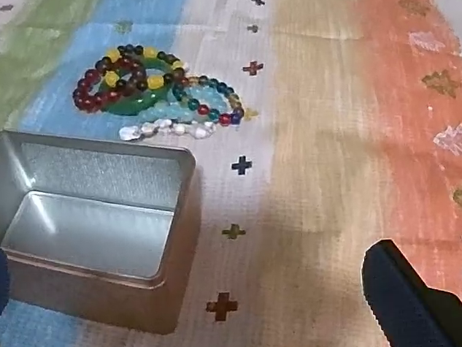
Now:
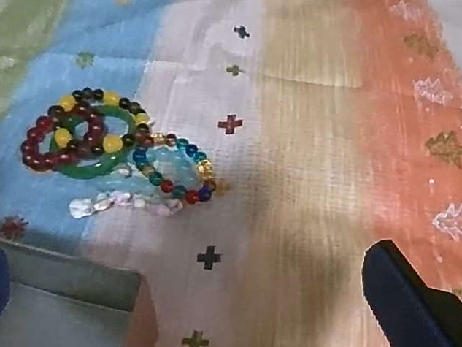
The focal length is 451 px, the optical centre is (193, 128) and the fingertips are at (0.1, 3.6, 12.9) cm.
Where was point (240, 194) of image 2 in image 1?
[264, 118]
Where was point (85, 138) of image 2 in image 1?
[131, 79]
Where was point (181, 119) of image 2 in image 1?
[210, 65]
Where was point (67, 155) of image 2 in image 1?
[116, 93]
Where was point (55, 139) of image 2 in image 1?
[105, 80]
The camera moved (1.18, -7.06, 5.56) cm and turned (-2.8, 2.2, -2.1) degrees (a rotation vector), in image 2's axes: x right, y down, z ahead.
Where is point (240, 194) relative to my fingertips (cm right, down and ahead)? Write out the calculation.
Match in image 1: (264, 118)
Lens distortion: small
With the camera's turn undone = (264, 118) rotated by (2.8, -2.2, 2.1) degrees = (247, 98)
Disparity in y = 98 - 194 = -96 px
Pixels from centre = 98 - 128 = -30 px
Depth = (focal length · move down - pixels from centre · move ahead) / disparity = (451 · (-7.06) - (-30) · 5.56) / (-96) = (-3184.06 - (-166.8)) / (-96) = -3017.26 / (-96) = 31.4 cm
Right of the camera = (x - centre x) · depth / focal length = (240 - 193) · 31.4 / 451 = 3.3 cm
Down from the camera = (y - centre y) · depth / focal length = (194 - 128) · 31.4 / 451 = 4.6 cm
Offset = (right, down, depth) - fingertips = (3.3, 4.6, 31.4) - (0.1, 3.6, 12.9) = (3.2, 1.0, 18.5) cm
Between the fingers? no
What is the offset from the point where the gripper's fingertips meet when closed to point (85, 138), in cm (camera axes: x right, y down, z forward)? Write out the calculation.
Match in image 1: (131, 79)
Lens distortion: small
With the camera's turn undone = (131, 79) rotated by (2.8, -2.2, 2.1) degrees = (115, 54)
Disparity in y = 54 - 138 = -84 px
Pixels from centre = 54 - 128 = -74 px
Depth = (focal length · move down - pixels from centre · move ahead) / disparity = (451 · (-7.06) - (-74) · 5.56) / (-84) = (-3184.06 - (-411.44)) / (-84) = -2772.62 / (-84) = 33.0 cm
Right of the camera ≈ -8.1 cm
Down from the camera ≈ 0.7 cm
Offset = (right, down, depth) - fingertips = (-8.1, 0.7, 33.0) - (0.1, 3.6, 12.9) = (-8.2, -2.9, 20.1) cm
Between the fingers? no
